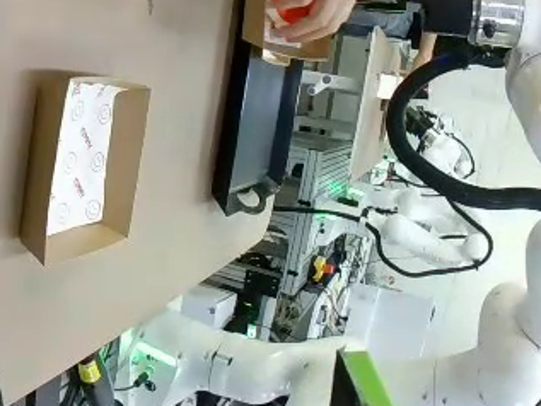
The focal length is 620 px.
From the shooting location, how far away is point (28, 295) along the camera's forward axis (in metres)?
0.48

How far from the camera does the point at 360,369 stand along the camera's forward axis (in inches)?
5.22

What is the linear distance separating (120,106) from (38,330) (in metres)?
0.21

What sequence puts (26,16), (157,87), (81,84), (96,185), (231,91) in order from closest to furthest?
1. (26,16)
2. (81,84)
3. (96,185)
4. (157,87)
5. (231,91)

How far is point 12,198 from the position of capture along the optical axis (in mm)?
430

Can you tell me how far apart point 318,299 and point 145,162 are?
2.12 meters

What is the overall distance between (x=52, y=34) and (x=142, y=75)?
153 mm

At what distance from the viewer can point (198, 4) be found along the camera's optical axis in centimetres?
65.9

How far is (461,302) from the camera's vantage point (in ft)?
13.82

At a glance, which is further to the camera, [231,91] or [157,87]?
[231,91]

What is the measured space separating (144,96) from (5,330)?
0.24m

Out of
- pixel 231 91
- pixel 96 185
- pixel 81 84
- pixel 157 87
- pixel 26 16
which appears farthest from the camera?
pixel 231 91

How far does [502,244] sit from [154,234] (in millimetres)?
3841

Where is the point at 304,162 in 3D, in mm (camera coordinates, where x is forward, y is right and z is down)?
(2652, 149, -170)

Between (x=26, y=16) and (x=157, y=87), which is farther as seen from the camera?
(x=157, y=87)

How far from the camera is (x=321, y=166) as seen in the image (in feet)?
8.78

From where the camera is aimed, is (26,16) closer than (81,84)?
Yes

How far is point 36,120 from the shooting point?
43.3 cm

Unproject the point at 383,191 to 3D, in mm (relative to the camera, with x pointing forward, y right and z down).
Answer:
(3313, 612, -56)

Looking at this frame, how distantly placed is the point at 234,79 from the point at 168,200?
7.73 inches

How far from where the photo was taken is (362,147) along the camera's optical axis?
257.0 centimetres

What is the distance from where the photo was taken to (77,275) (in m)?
0.55

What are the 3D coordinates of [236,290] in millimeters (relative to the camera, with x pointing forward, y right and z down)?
(2649, -142, 379)
